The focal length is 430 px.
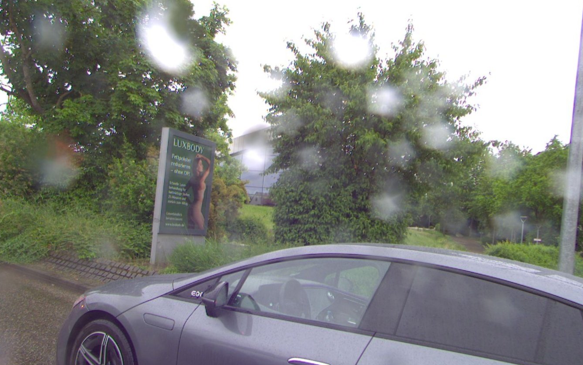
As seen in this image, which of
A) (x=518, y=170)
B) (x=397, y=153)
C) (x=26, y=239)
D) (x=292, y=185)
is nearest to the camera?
(x=397, y=153)

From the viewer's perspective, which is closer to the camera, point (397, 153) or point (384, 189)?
point (397, 153)

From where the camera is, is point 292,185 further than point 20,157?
No

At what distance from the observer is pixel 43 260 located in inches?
329

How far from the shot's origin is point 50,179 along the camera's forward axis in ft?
34.7

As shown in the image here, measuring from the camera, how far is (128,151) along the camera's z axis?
1023cm

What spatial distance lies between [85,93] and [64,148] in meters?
1.68

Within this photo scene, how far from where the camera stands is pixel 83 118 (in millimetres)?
10274

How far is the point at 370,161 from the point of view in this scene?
7331 mm

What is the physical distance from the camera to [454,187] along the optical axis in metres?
7.81

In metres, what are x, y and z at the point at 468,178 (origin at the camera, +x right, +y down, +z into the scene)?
(3.02, -0.06, 7.54)

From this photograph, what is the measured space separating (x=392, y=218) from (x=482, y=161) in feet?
5.67

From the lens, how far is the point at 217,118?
14.3 meters

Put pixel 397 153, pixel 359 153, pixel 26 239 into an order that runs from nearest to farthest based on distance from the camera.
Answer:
pixel 397 153 < pixel 359 153 < pixel 26 239

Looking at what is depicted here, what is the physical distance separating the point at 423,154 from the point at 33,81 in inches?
421

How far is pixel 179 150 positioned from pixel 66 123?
13.3ft

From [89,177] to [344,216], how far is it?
7.01 metres

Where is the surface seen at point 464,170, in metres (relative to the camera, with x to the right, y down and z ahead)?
(3.08, -0.19, 7.91)

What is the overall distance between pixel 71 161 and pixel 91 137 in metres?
0.89

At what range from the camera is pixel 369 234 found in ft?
23.9

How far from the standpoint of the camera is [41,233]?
8820 mm

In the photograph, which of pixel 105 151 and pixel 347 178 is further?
pixel 105 151

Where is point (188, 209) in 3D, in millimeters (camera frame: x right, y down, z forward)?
(-2084, 534, 8679)
